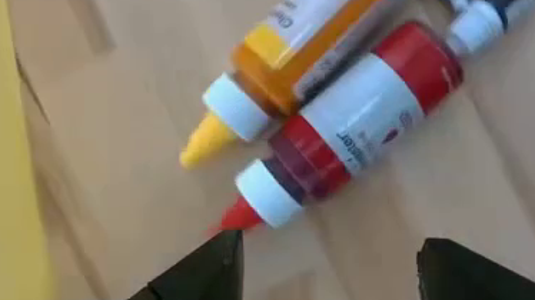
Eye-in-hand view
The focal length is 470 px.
(1) Turning the image 90 degrees clockwise, in which half would the red bottle at (361, 125) land, bottom or top?
Solution: bottom
(2) Sliding a ruler held flat across the picture from its bottom edge upward, which of the orange bottle at (312, 13) or the red bottle at (361, 125) does the ruler reach first?
Solution: the red bottle
